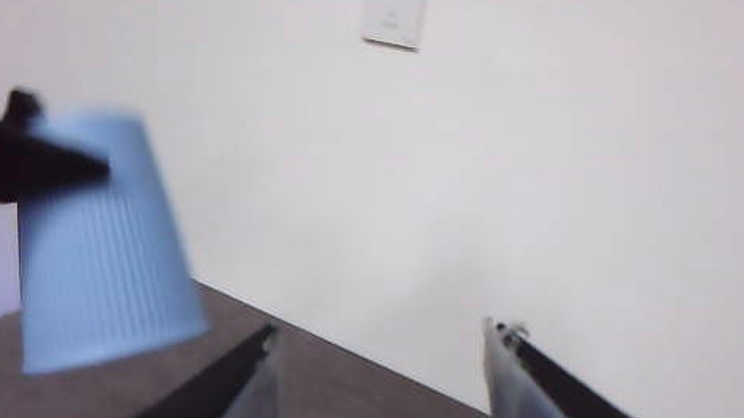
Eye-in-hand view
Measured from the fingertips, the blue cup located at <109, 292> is 23.6 centimeters away.
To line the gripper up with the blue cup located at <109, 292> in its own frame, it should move 13.2 centimeters to the left and 8.4 centimeters down.
